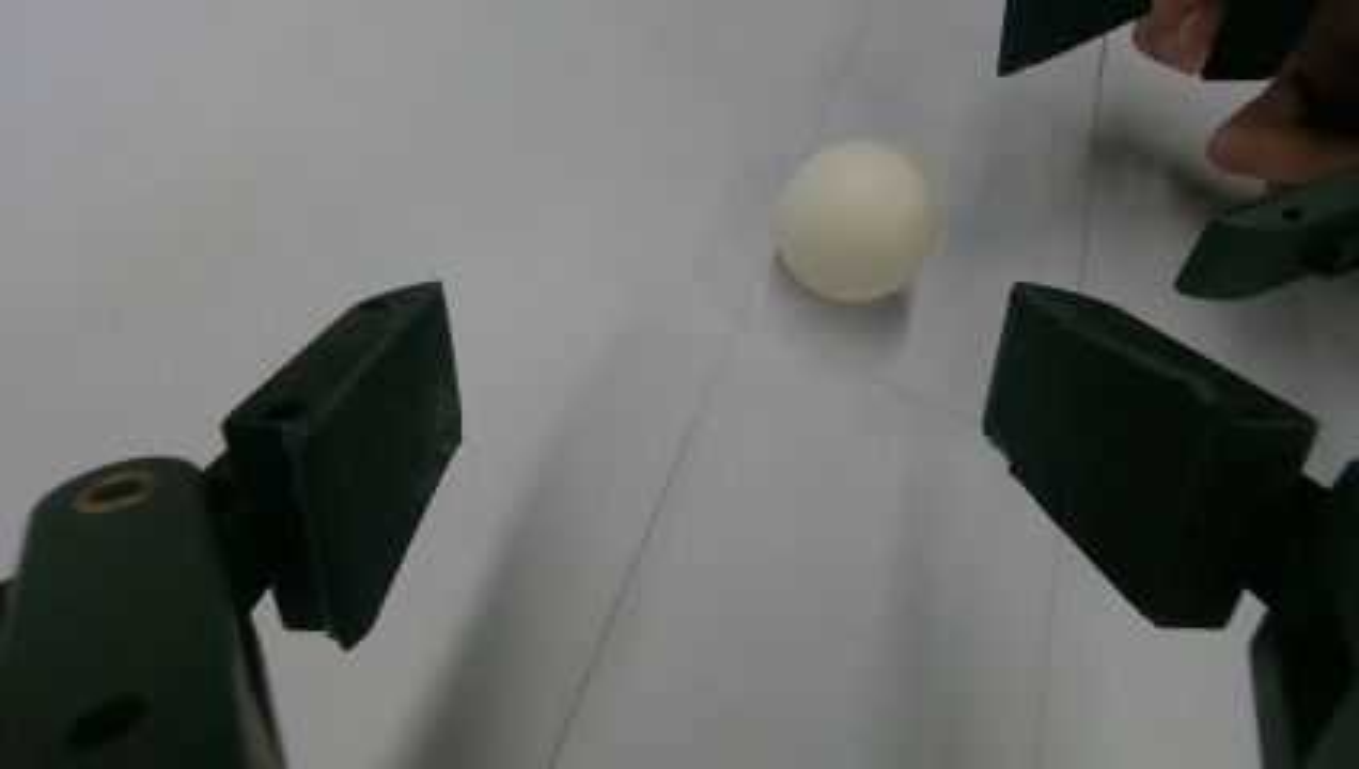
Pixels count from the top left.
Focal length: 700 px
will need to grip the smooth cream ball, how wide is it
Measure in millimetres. 37
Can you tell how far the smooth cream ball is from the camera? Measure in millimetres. 160
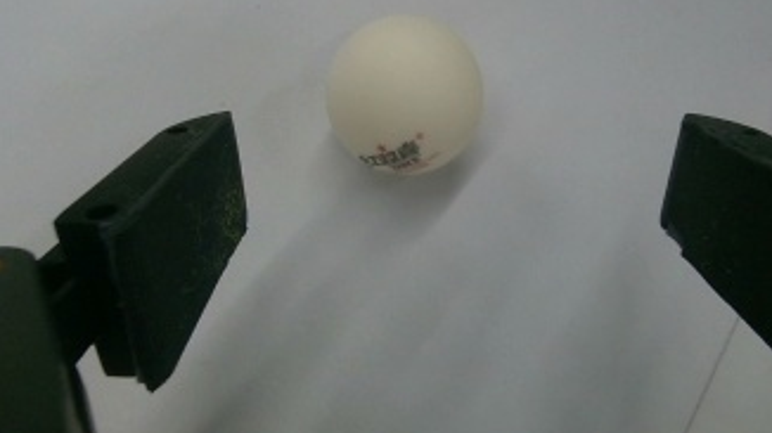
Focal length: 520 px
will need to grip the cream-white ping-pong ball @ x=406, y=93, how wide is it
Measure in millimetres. 36
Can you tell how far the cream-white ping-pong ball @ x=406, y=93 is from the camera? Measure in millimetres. 113
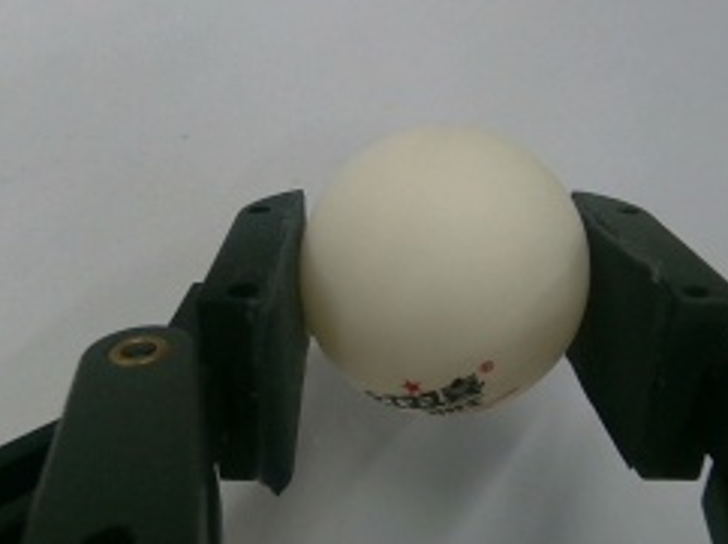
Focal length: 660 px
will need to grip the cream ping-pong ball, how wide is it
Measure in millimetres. 39
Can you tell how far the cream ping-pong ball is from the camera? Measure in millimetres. 75
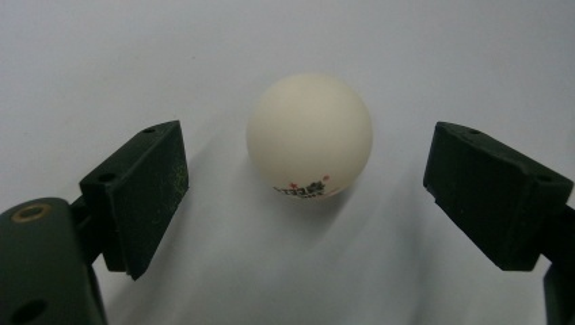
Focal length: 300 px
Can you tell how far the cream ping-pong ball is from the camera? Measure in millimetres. 77
